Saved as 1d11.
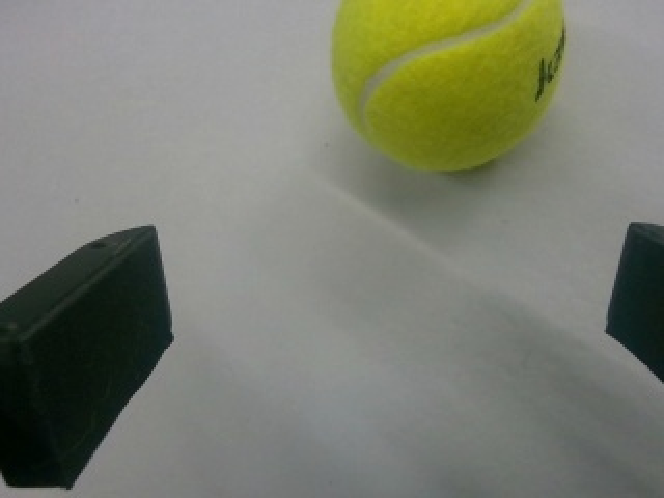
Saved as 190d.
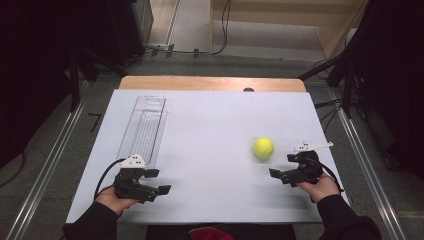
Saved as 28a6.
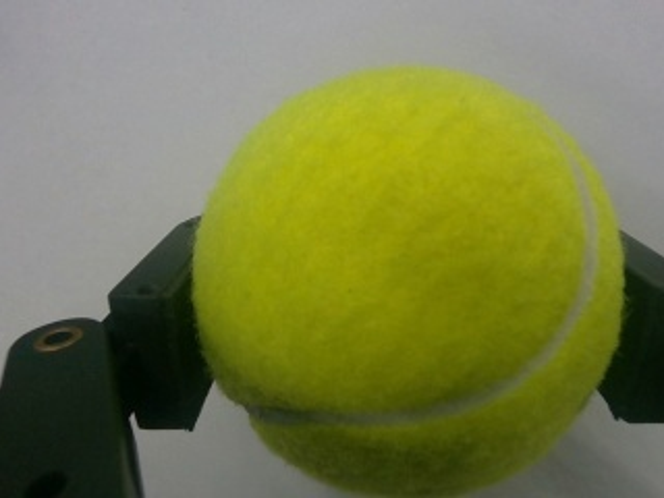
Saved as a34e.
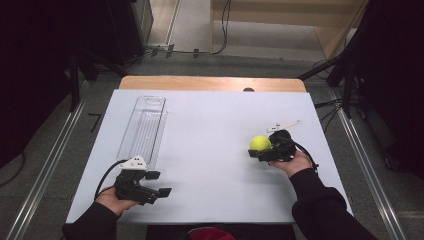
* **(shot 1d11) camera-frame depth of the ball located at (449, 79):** 4 inches
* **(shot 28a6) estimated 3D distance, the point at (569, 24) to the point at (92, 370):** 7 inches
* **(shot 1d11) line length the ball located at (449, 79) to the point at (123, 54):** 8 inches
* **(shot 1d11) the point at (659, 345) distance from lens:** 3 inches
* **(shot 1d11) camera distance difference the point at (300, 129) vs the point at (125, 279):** 4 inches
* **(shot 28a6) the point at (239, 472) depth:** 5 inches
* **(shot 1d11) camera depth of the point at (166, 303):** 3 inches
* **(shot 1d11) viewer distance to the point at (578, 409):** 5 inches
